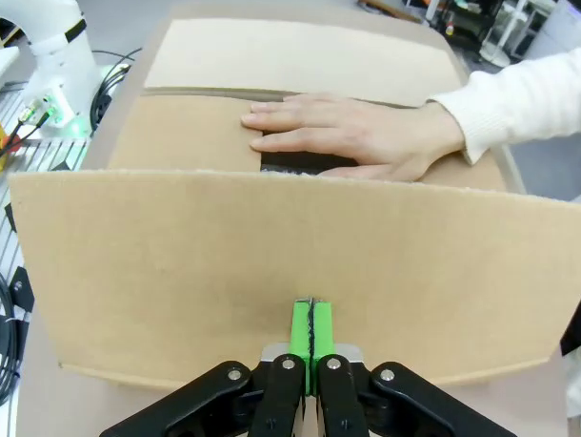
Along the optical axis, what's the offset from the surface at (293, 90) to the surface at (502, 165)?
14.0 centimeters

dist the surface at (502, 165) to the surface at (549, 69)?
20.7 centimeters

How far does the surface at (416, 106) lie from the point of view of this shot?
31.2 centimeters

